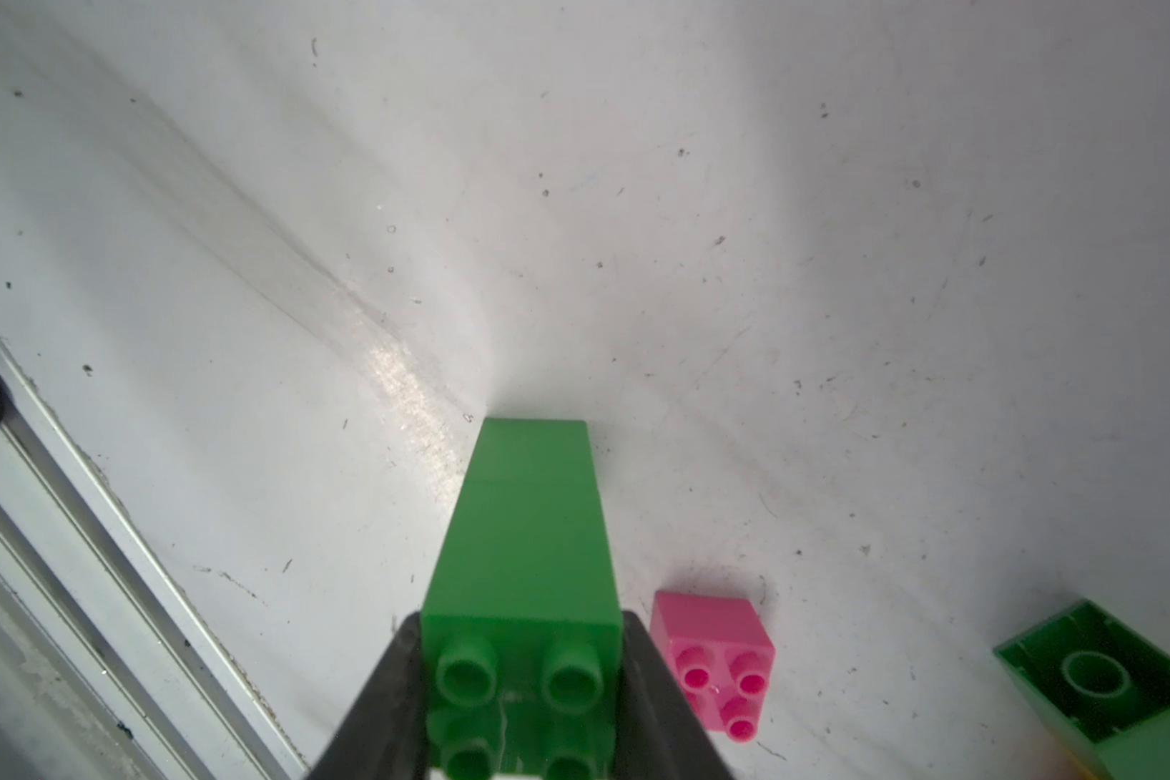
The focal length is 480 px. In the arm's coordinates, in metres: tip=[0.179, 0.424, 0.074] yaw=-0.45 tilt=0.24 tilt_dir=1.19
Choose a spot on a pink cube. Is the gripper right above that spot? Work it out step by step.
Pink cube: pixel (709, 636)
Where the gripper would land: (526, 640)
Error right in the image: about 0.053 m
Error up in the image: about -0.034 m
Image right, in the arm's axes = (cos(yaw), sin(yaw)) = (cos(-0.45), sin(-0.45)) = (0.900, -0.435)
Image up, in the arm's axes = (-sin(yaw), cos(yaw)) = (0.435, 0.900)
Move = error right * image right + error up * image up = 0.053 * (0.900, -0.435) + (-0.034) * (0.435, 0.900) = (0.033, -0.054) m
New position = tip + move = (0.179, 0.424) + (0.033, -0.054) = (0.212, 0.370) m
Length of the move = sqrt(0.033^2 + (-0.054)^2) = 0.063 m
Lined up (within 0.02 m)? 0.063 >= 0.02, so no
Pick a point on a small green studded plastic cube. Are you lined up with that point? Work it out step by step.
Small green studded plastic cube: pixel (518, 612)
Where the gripper would land: (526, 640)
Error right in the image: about -0.002 m
Error up in the image: about 0.019 m
Image right, in the arm's axes = (cos(yaw), sin(yaw)) = (cos(-0.45), sin(-0.45)) = (0.900, -0.435)
Image up, in the arm's axes = (-sin(yaw), cos(yaw)) = (0.435, 0.900)
Move = error right * image right + error up * image up = -0.002 * (0.900, -0.435) + 0.019 * (0.435, 0.900) = (0.006, 0.018) m
New position = tip + move = (0.179, 0.424) + (0.006, 0.018) = (0.185, 0.442) m
Length of the move = sqrt(0.006^2 + 0.018^2) = 0.019 m
Lined up (within 0.02 m)? 0.019 < 0.02, so yes
